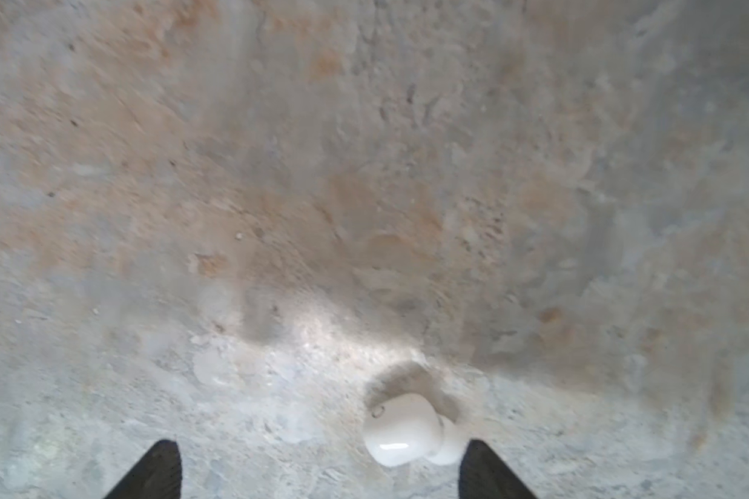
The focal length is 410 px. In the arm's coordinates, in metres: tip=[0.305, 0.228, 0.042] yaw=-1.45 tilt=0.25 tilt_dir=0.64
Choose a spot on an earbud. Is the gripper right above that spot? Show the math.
Earbud: pixel (403, 435)
Spot straight below the gripper: (329, 381)
Offset right in the image ≈ 0.023 m
Offset up in the image ≈ -0.013 m
Image right, in the arm's axes = (cos(yaw), sin(yaw)) = (cos(-1.45), sin(-1.45)) = (0.121, -0.993)
Image up, in the arm's axes = (-sin(yaw), cos(yaw)) = (0.993, 0.121)
Move = offset right × image right + offset up × image up = 0.023 × (0.121, -0.993) + (-0.013) × (0.993, 0.121) = (-0.010, -0.024) m
Target = tip + move = (0.305, 0.228) + (-0.010, -0.024) = (0.295, 0.204) m
Distance to move = √((-0.010)² + (-0.024)²) = 0.026 m
Lined up (within 0.02 m)? 0.026 ≥ 0.02, so no
